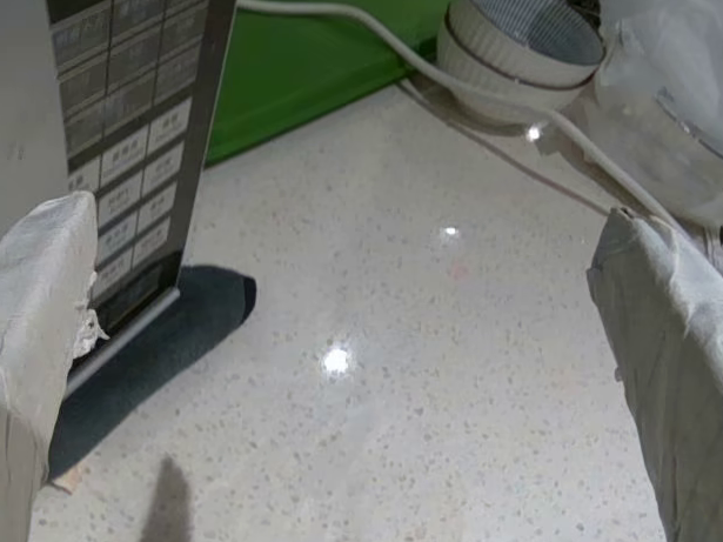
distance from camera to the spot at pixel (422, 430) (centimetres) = 38.9
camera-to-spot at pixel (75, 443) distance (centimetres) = 30.2
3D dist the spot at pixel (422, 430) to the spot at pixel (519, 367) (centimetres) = 8.2
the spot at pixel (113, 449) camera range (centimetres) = 32.6
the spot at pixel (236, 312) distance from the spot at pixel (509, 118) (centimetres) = 27.7
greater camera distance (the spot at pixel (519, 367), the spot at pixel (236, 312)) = spot at pixel (519, 367)
